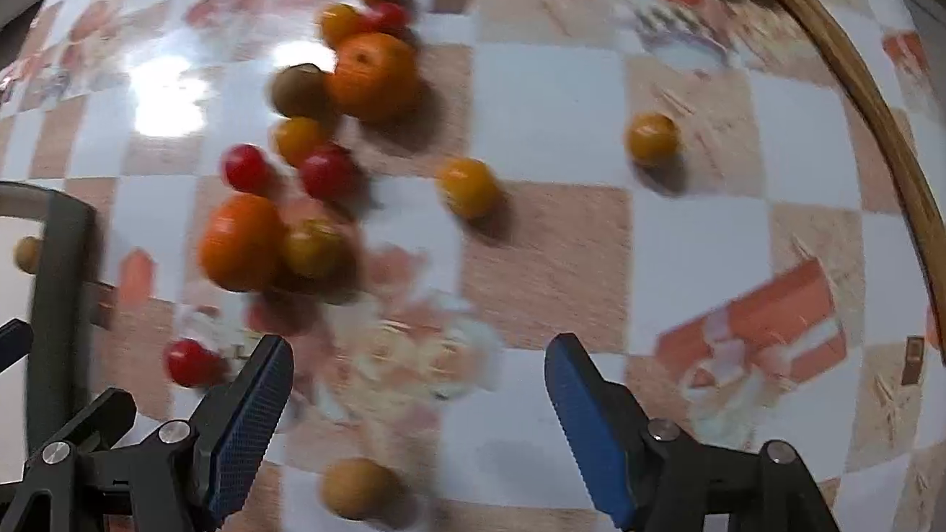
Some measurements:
To move the yellow cherry tomato at (298, 135) onto the spot of the small orange fruit at (466, 184) by the shortest path, which way does it go in the image, left or right? right
Would a block dropped immediately to the image-left of the yellow cherry tomato at (298, 135) crowd the space between the yellow cherry tomato at (298, 135) and the small orange fruit at (466, 184)? no
